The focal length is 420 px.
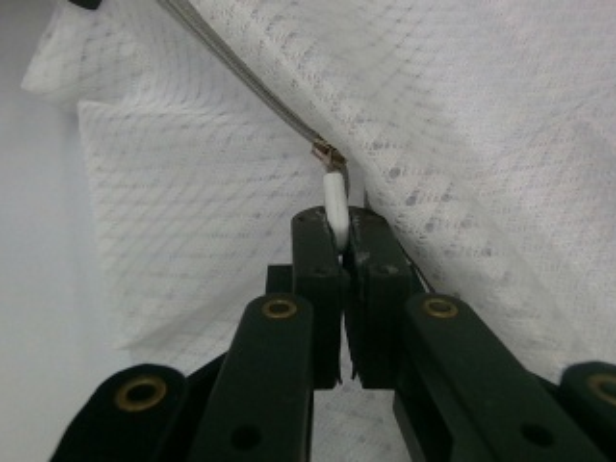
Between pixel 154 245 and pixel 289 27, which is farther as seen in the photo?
pixel 154 245

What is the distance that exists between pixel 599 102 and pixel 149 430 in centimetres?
14.1

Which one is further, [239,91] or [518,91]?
[239,91]

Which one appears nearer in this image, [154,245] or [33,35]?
[154,245]

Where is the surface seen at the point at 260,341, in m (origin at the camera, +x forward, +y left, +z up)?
(0.063, 0.007, -0.017)

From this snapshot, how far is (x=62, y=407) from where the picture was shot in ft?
0.439

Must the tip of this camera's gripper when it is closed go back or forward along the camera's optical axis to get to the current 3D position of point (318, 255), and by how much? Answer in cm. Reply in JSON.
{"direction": "back", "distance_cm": 3.0}

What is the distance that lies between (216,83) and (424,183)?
0.099 meters

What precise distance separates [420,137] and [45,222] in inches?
5.60

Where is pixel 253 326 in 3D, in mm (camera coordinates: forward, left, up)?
(66, 9, -15)

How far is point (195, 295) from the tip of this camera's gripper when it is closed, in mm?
52

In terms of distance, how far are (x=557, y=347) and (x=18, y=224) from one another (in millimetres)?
189

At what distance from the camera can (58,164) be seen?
0.559 ft

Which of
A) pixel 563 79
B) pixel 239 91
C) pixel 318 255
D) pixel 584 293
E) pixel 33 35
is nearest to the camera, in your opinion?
pixel 318 255

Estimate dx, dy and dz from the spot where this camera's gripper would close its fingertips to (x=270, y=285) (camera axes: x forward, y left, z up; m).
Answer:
(-0.027, 0.017, -0.005)

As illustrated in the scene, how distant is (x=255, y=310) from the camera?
0.070 metres

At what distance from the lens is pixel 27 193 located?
0.169 m

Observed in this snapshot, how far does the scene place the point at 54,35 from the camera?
180 mm

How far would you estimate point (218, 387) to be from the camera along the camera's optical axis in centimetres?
5.5

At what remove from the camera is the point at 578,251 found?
0.362 feet

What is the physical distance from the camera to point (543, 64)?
0.428 ft

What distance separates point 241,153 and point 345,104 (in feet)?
0.194

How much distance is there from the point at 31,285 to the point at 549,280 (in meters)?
0.171

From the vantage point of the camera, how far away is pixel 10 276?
157 mm

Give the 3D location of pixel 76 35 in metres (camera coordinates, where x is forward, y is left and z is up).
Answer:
(0.178, 0.099, 0.083)

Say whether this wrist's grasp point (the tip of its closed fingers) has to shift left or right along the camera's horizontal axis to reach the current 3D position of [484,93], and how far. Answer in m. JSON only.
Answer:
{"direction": "right", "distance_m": 0.047}

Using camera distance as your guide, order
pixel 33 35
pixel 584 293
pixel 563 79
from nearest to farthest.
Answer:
pixel 584 293
pixel 563 79
pixel 33 35
